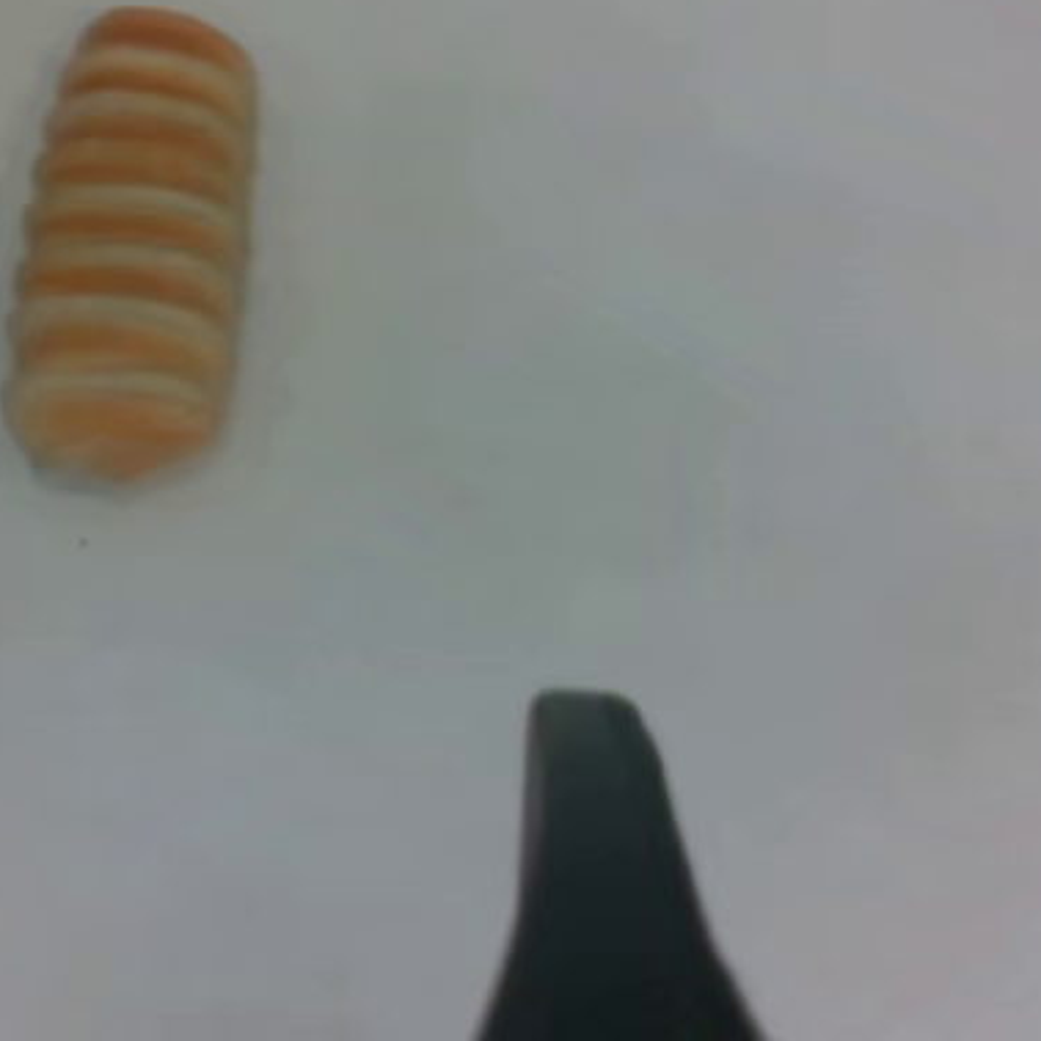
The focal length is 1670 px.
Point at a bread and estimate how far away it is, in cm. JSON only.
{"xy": [133, 246], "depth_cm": 45.5}
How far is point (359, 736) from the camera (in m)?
0.45
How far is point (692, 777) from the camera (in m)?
0.46
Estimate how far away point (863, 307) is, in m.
0.53
